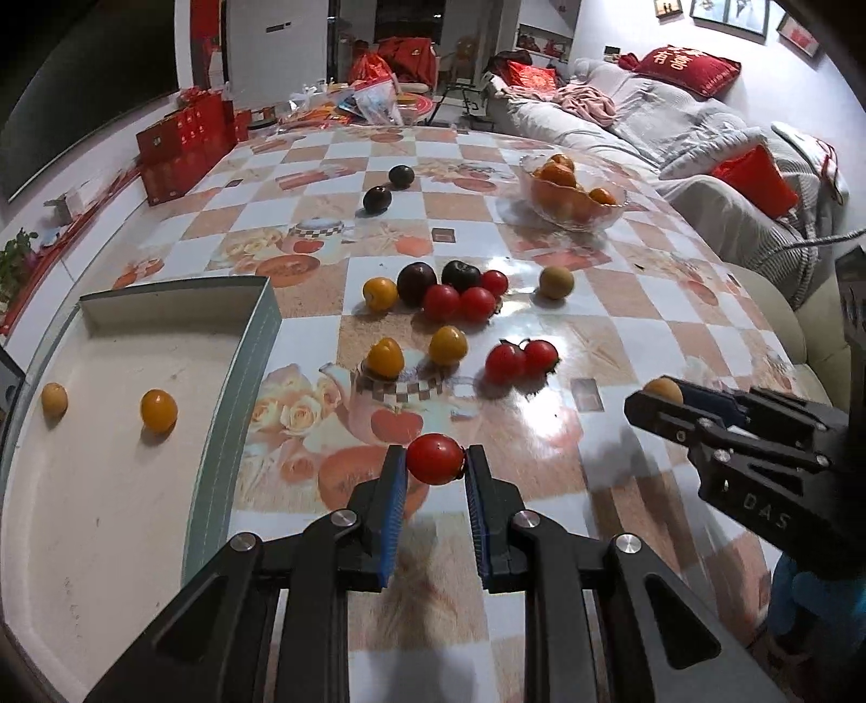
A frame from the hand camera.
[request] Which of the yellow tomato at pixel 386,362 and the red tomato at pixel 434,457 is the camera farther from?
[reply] the yellow tomato
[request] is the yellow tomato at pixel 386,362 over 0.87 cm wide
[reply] yep
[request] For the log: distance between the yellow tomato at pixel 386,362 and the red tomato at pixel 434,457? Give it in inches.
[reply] 3 in
